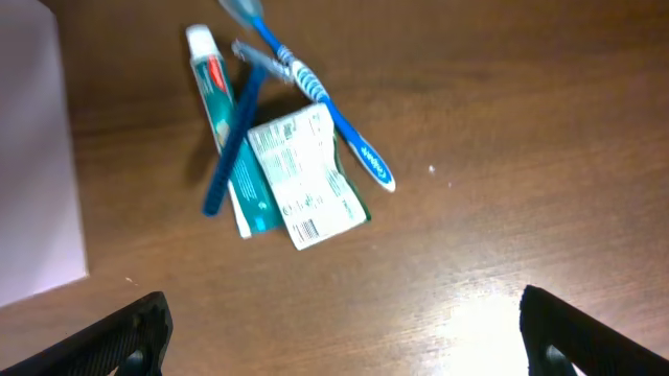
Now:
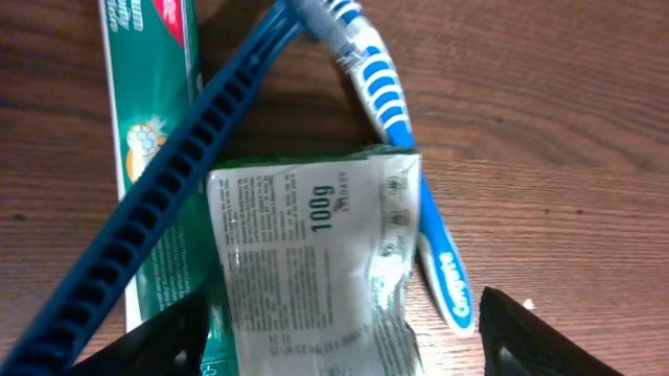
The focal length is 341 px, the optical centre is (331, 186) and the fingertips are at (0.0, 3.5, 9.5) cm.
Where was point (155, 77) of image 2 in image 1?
[221, 108]
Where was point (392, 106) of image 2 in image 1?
[316, 88]
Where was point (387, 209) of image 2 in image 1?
[314, 126]
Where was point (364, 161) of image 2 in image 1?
[300, 111]
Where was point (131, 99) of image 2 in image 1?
[215, 117]
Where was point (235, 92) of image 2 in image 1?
[249, 104]
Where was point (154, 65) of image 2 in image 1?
[220, 104]
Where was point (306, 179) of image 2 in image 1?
[280, 123]
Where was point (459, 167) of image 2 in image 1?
[367, 108]
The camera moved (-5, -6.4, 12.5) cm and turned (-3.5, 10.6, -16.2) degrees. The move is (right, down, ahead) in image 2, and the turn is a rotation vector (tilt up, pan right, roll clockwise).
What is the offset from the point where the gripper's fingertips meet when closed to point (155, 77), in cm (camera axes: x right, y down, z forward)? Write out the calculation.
Same point in image 1: (221, 108)
Lens distortion: small
Without the rotation = (221, 108) rotated by (3.5, -10.6, 16.2) degrees = (177, 39)
Shift in y = 39 − 77 = -38 px
Pixels from centre = 39 − 186 = -147 px
Depth = (focal length × move down − pixels from centre × move ahead) ÷ shift = (341 × (-6.4) − (-147) × 12.5) ÷ (-38) = (-2182.4 − (-1837.5)) ÷ (-38) = -344.9 ÷ (-38) = 9.1 cm
Right of the camera = (x − centre x) × depth ÷ focal length = (155 − 331) × 9.1 ÷ 341 = -4.7 cm
Down from the camera = (y − centre y) × depth ÷ focal length = (77 − 186) × 9.1 ÷ 341 = -2.9 cm
From the fingertips = (right, down, depth) − fingertips = (-4.7, -2.9, 9.1) − (0.0, 3.5, 9.5) = (-4.7, -6.4, -0.4) cm
Between the fingers? no
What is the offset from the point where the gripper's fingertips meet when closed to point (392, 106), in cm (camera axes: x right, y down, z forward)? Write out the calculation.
Same point in image 1: (316, 88)
Lens distortion: small
Without the rotation = (316, 88) rotated by (3.5, -10.6, 16.2) degrees = (284, 54)
Shift in x = 284 − 392 = -108 px
Pixels from centre = 284 − 331 = -47 px
Depth = (focal length × move right − pixels from centre × move ahead) ÷ shift = (341 × (-5) − (-47) × 12.5) ÷ (-108) = (-1705 − (-587.5)) ÷ (-108) = -1117.5 ÷ (-108) = 10.3 cm
Right of the camera = (x − centre x) × depth ÷ focal length = (392 − 331) × 10.3 ÷ 341 = 1.8 cm
Down from the camera = (y − centre y) × depth ÷ focal length = (106 − 186) × 10.3 ÷ 341 = -2.4 cm
From the fingertips = (right, down, depth) − fingertips = (1.8, -2.4, 10.3) − (0.0, 3.5, 9.5) = (1.8, -5.9, 0.8) cm
Between the fingers? no
